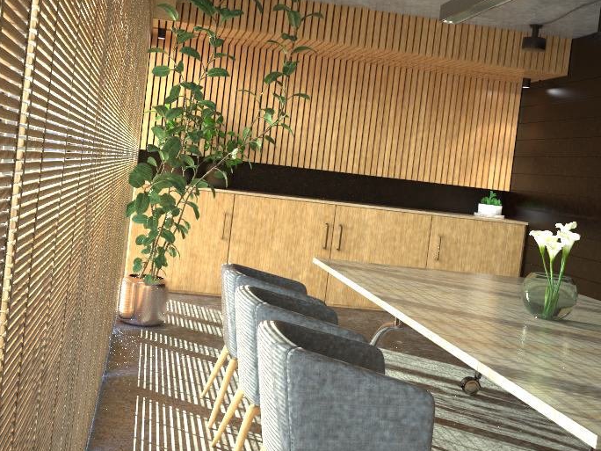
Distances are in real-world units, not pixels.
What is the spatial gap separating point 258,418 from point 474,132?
6.40m

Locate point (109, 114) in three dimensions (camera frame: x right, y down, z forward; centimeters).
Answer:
(-74, -43, 296)

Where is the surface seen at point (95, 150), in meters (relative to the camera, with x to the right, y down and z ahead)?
(-0.64, -0.23, 2.38)

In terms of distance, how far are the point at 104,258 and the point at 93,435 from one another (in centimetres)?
114

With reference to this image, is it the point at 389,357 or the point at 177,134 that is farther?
the point at 177,134

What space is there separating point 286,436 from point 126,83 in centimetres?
203

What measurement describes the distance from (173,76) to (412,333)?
4.32 m

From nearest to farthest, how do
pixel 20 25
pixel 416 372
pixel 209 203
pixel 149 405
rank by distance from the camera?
pixel 20 25
pixel 149 405
pixel 416 372
pixel 209 203

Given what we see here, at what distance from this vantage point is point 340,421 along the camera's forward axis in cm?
292

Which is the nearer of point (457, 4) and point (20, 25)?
point (20, 25)

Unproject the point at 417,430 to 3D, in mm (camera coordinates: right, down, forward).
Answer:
(434, 760, 2955)

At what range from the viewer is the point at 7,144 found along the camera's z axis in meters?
0.94

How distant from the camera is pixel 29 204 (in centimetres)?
118

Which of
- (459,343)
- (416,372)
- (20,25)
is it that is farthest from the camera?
(416,372)

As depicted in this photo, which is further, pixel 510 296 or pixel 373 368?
pixel 510 296

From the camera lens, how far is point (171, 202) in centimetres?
682

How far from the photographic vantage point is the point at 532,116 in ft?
33.0

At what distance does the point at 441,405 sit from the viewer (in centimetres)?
580

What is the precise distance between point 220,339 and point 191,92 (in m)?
2.24

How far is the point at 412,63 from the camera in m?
9.64

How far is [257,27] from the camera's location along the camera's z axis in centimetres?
855

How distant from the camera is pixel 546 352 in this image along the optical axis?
3397 mm

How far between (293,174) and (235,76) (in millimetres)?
1471
